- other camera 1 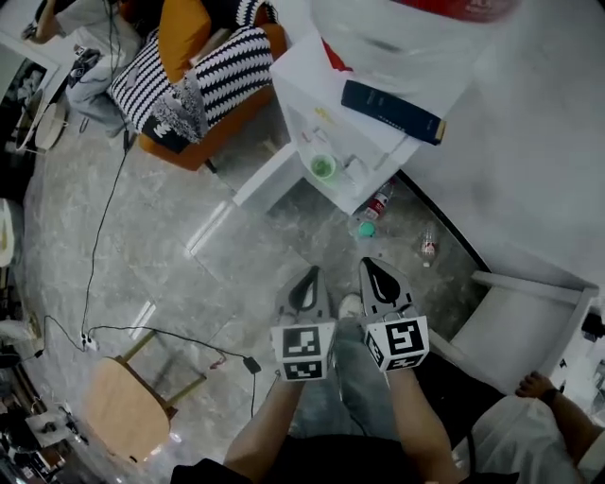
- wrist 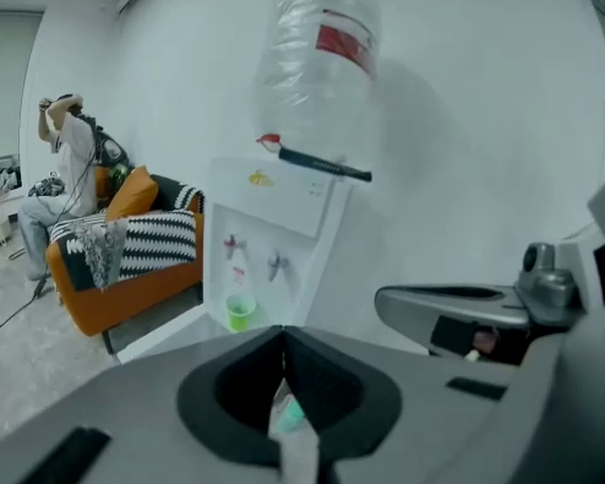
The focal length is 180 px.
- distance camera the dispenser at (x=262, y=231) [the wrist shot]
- 38.5 cm
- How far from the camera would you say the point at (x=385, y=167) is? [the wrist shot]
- 51.1 cm
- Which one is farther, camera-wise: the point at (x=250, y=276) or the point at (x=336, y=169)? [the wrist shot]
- the point at (x=250, y=276)
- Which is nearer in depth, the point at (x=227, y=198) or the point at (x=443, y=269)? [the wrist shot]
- the point at (x=227, y=198)
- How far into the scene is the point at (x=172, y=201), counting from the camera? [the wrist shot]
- 78.3 cm
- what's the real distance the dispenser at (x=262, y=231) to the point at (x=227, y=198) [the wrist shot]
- 10.1 cm
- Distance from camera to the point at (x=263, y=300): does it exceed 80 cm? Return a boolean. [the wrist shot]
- false
